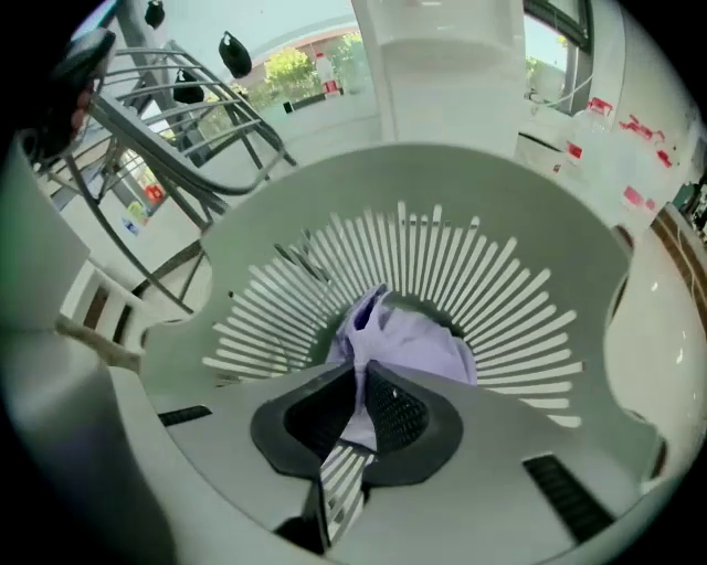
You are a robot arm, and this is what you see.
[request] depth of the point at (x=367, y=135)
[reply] 49.3 centimetres
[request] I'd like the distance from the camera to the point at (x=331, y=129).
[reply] 46.4 centimetres
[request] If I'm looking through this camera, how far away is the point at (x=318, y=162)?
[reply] 13.5 centimetres
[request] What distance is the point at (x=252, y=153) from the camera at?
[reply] 46.0 centimetres
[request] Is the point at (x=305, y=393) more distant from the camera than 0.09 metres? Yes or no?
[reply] no
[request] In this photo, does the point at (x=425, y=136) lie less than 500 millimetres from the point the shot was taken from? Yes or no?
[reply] yes
